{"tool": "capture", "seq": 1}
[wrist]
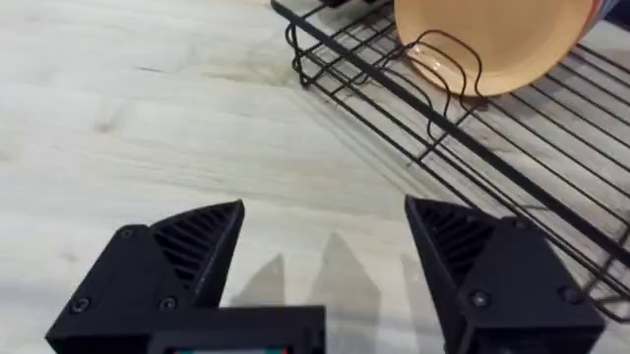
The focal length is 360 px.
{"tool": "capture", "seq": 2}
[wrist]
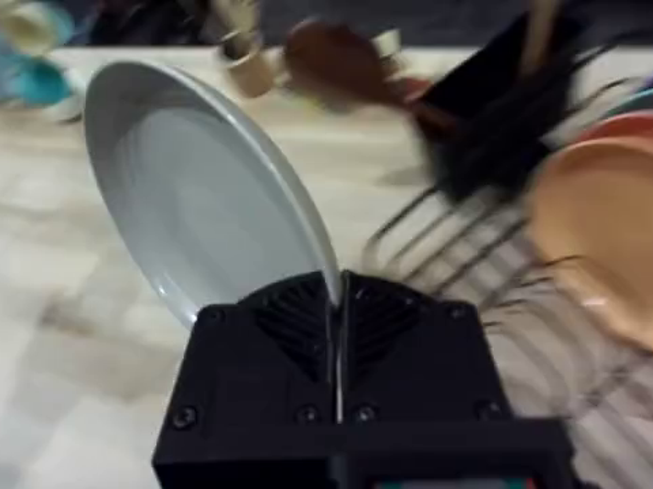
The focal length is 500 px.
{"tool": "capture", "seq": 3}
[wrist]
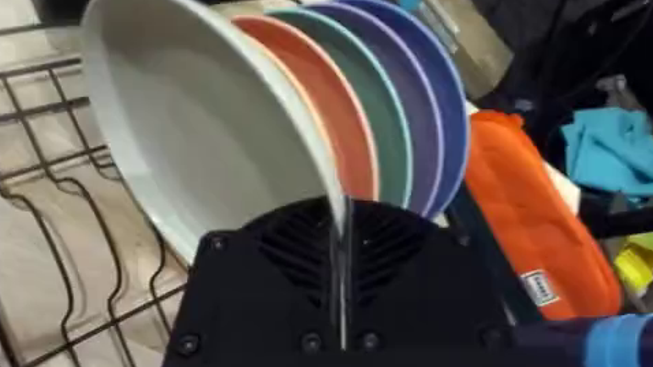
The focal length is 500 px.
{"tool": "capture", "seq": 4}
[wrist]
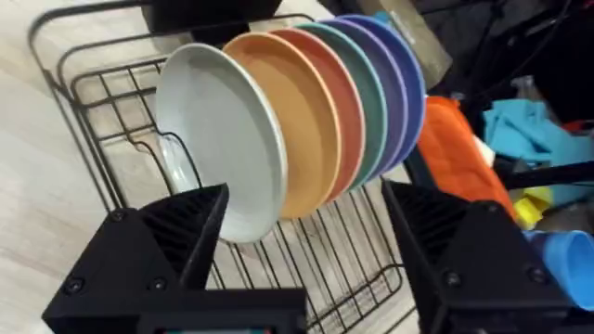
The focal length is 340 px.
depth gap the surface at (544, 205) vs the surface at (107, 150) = 117.6 cm.
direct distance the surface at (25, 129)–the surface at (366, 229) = 39.5 cm.
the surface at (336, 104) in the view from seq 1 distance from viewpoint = 37.8 cm.
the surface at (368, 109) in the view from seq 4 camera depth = 30.7 cm.
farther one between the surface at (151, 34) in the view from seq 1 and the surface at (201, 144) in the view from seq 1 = The surface at (151, 34) in the view from seq 1.
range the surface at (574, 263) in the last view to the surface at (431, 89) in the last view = 166.8 cm.
